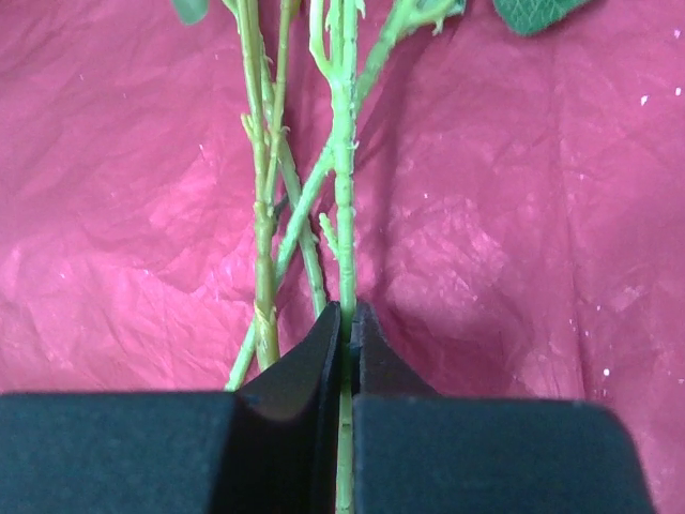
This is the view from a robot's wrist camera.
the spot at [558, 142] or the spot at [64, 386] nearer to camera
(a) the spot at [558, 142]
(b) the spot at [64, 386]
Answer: a
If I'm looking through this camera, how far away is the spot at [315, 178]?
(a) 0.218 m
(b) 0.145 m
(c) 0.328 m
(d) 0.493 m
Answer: b
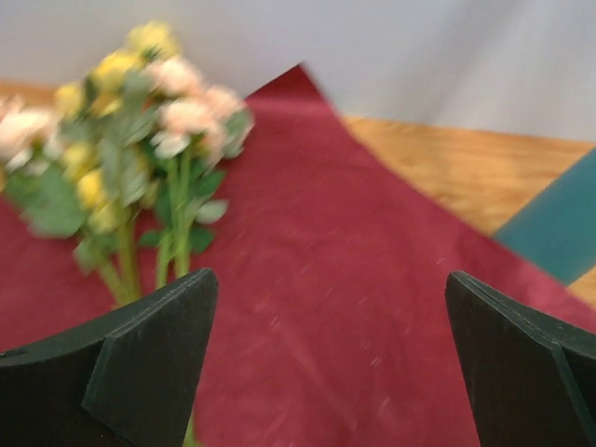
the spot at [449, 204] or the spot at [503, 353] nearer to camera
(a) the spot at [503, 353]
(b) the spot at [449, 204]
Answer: a
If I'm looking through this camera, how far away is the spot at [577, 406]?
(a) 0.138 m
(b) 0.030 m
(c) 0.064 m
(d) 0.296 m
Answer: c
